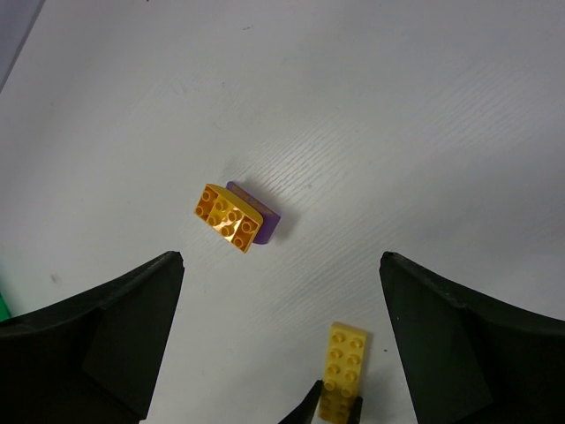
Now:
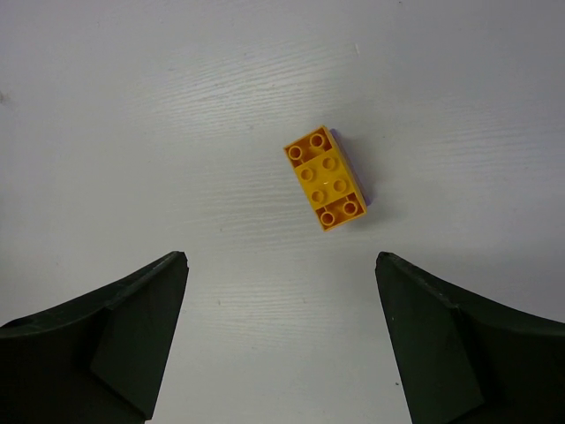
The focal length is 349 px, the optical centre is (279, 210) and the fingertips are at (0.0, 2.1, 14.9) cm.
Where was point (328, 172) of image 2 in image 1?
[223, 211]
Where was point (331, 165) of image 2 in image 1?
[221, 206]
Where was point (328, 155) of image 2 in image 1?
[217, 201]
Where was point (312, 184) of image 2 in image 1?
[219, 225]
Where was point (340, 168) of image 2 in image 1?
[227, 205]
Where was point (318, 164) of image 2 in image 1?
[216, 210]
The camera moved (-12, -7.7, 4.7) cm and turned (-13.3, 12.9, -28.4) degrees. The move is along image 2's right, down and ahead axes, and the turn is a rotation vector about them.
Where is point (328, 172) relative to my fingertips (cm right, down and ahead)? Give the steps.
Same point in image 1: (223, 211)
Lens distortion: small
Without the rotation = (223, 211) rotated by (13.3, -12.9, 28.4) degrees = (165, 79)
Parallax in x = 165 - 328 = -163 px
Pixels from centre = 165 - 279 = -114 px
Depth = (focal length * move right - pixels from centre * move ahead) / parallax = (349 * (-12) - (-114) * 4.7) / (-163) = (-4188 - (-535.8)) / (-163) = -3652.2 / (-163) = 22.4 cm
Right of the camera = (x - centre x) * depth / focal length = (328 - 279) * 22.4 / 349 = 3.1 cm
Down from the camera = (y - centre y) * depth / focal length = (172 - 210) * 22.4 / 349 = -2.4 cm
Offset = (right, down, depth) - fingertips = (3.1, -2.4, 22.4) - (0.0, 2.1, 14.9) = (3.1, -4.5, 7.5) cm
Is that point where the fingertips would close? no
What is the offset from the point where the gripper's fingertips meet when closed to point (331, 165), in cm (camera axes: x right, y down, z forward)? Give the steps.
Same point in image 1: (221, 206)
Lens distortion: small
Without the rotation = (221, 206) rotated by (13.3, -12.9, 28.4) degrees = (166, 72)
Parallax in x = 166 - 331 = -165 px
Pixels from centre = 166 - 279 = -113 px
Depth = (focal length * move right - pixels from centre * move ahead) / parallax = (349 * (-12) - (-113) * 4.7) / (-165) = (-4188 - (-531.1)) / (-165) = -3656.9 / (-165) = 22.2 cm
Right of the camera = (x - centre x) * depth / focal length = (331 - 279) * 22.2 / 349 = 3.3 cm
Down from the camera = (y - centre y) * depth / focal length = (165 - 210) * 22.2 / 349 = -2.9 cm
Offset = (right, down, depth) - fingertips = (3.3, -2.9, 22.2) - (0.0, 2.1, 14.9) = (3.3, -5.0, 7.3) cm
Is that point where the fingertips would close? no
